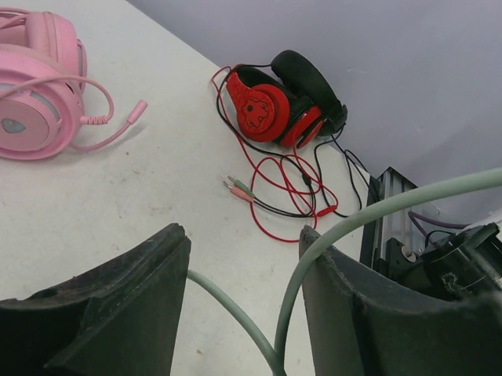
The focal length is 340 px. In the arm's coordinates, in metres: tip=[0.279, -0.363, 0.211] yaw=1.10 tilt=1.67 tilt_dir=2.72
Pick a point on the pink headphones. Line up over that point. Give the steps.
Pink headphones: pixel (5, 99)
Going straight down, the gripper lands at: (131, 364)
Gap right in the picture ~ -0.163 m
Gap up in the picture ~ 0.147 m
Picture right, in the arm's axes = (cos(yaw), sin(yaw)) = (cos(1.10), sin(1.10)) = (0.454, 0.891)
Picture up, in the arm's axes = (-sin(yaw), cos(yaw)) = (-0.891, 0.454)
Move = gap right * picture right + gap up * picture up = -0.163 * (0.454, 0.891) + 0.147 * (-0.891, 0.454) = (-0.205, -0.078) m
Goal = tip + move = (0.279, -0.363) + (-0.205, -0.078) = (0.074, -0.441) m
Distance to move = sqrt((-0.205)**2 + (-0.078)**2) = 0.219 m
Lined up before the move (within 0.02 m)? 0.219 >= 0.02, so no
